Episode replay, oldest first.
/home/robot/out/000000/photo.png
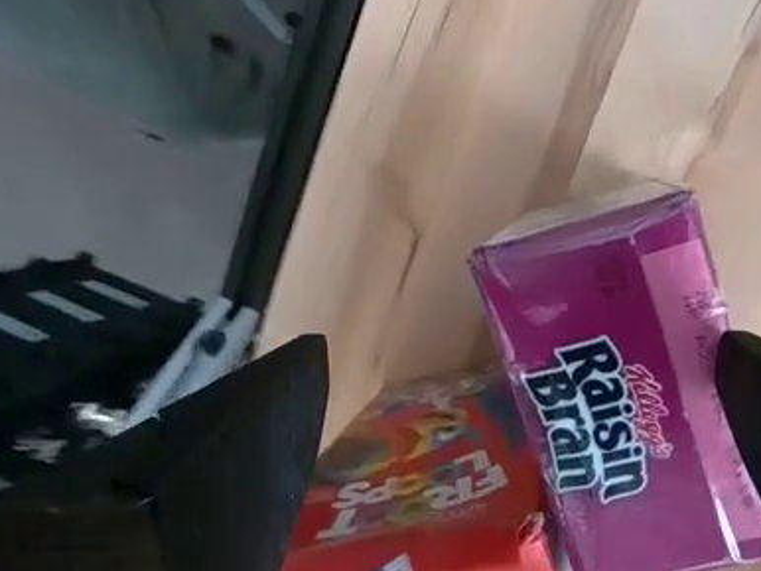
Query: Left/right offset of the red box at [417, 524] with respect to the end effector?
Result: Best guess: 2.1 cm to the left.
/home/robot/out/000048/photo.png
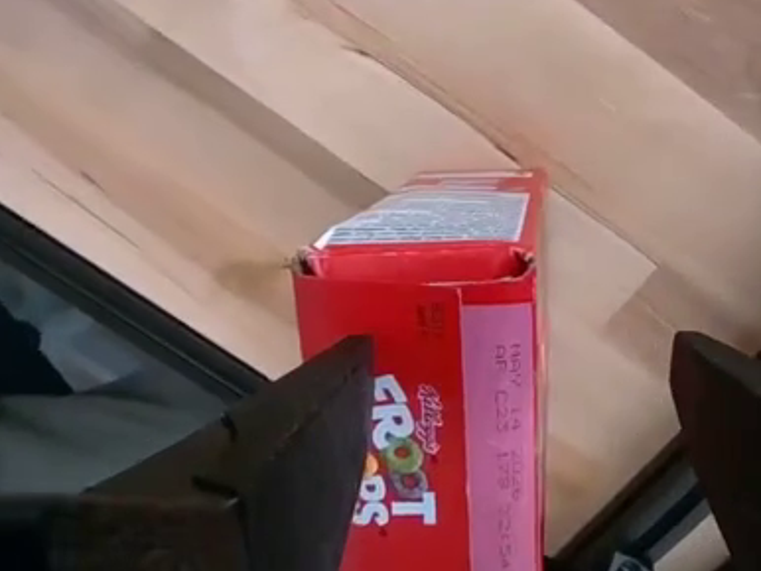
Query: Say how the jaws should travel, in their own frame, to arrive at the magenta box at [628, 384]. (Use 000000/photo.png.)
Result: Looks like 1.8 cm to the right, 0.7 cm down and 0.2 cm forward.
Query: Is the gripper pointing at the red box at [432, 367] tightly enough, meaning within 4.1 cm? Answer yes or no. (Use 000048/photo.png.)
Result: Yes
